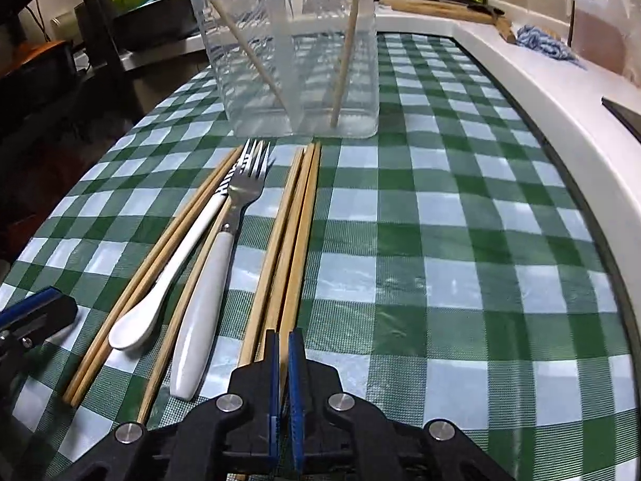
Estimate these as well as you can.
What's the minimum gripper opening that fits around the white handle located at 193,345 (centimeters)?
1.7
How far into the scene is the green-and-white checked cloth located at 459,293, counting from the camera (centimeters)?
14.6
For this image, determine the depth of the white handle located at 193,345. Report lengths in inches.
5.8
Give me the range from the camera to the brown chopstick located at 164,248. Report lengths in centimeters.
20.0
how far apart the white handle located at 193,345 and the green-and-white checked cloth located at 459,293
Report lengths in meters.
0.134
